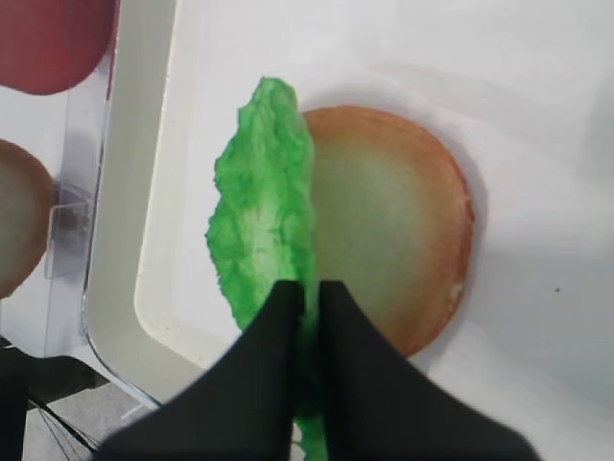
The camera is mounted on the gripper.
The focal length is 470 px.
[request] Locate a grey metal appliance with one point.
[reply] I can't spot any grey metal appliance.
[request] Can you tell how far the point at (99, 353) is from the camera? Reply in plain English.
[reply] Maybe 9.4 inches.
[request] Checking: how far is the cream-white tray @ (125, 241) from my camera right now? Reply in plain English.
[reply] Depth: 9.6 inches.
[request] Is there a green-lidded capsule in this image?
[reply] no
